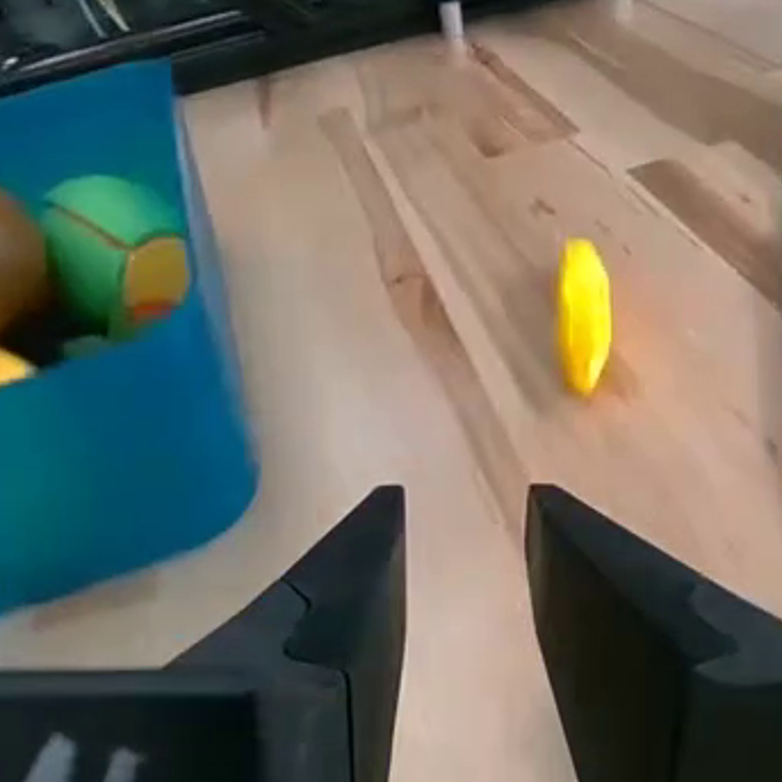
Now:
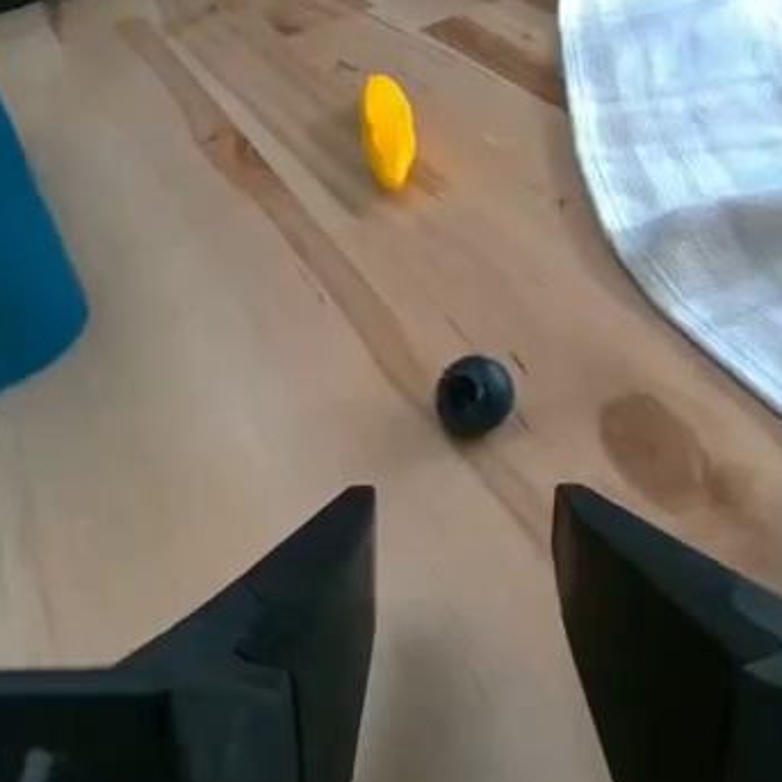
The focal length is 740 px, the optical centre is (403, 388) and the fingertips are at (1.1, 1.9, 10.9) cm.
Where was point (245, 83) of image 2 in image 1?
[439, 213]
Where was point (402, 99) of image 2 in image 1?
[601, 274]
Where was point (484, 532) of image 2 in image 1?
out of view
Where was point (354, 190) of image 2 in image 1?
[538, 378]
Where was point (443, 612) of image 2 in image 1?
out of view
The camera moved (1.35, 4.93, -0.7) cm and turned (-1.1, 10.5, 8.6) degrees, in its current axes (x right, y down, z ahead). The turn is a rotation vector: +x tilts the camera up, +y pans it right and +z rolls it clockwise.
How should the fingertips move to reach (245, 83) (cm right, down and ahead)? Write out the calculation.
Match in image 1: (439, 213)
Lens distortion: small
Without the rotation = (439, 213) rotated by (1.1, -10.5, -8.6) degrees = (275, 203)
Parallax in y = 203 - 83 = 120 px
Pixels from centre = 203 - 388 = -185 px
Depth = (focal length * move down - pixels from centre * move ahead) / parallax = (740 * 4.93 - (-185) * (-0.7)) / 120 = (3648.2 - 129.5) / 120 = 3518.7 / 120 = 29.3 cm
Right of the camera = (x - centre x) * depth / focal length = (245 - 403) * 29.3 / 740 = -6.3 cm
Down from the camera = (y - centre y) * depth / focal length = (83 - 388) * 29.3 / 740 = -12.1 cm
Offset = (right, down, depth) - fingertips = (-6.3, -12.1, 29.3) - (1.1, 1.9, 10.9) = (-7.4, -14.0, 18.4) cm
Between the fingers? no
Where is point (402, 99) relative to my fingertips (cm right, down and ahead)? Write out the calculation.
Match in image 1: (601, 274)
Lens distortion: small
Without the rotation = (601, 274) rotated by (1.1, -10.5, -8.6) degrees = (442, 245)
Parallax in y = 245 - 99 = 146 px
Pixels from centre = 245 - 388 = -143 px
Depth = (focal length * move down - pixels from centre * move ahead) / parallax = (740 * 4.93 - (-143) * (-0.7)) / 146 = (3648.2 - 100.1) / 146 = 3548.1 / 146 = 24.3 cm
Right of the camera = (x - centre x) * depth / focal length = (402 - 403) * 24.3 / 740 = 0.0 cm
Down from the camera = (y - centre y) * depth / focal length = (99 - 388) * 24.3 / 740 = -9.5 cm
Offset = (right, down, depth) - fingertips = (0.0, -9.5, 24.3) - (1.1, 1.9, 10.9) = (-1.1, -11.4, 13.4) cm
Between the fingers? no
